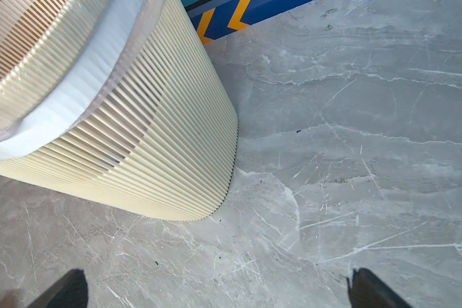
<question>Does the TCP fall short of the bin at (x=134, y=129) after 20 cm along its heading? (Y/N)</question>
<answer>N.</answer>
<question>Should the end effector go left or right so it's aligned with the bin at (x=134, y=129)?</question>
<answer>Left.</answer>
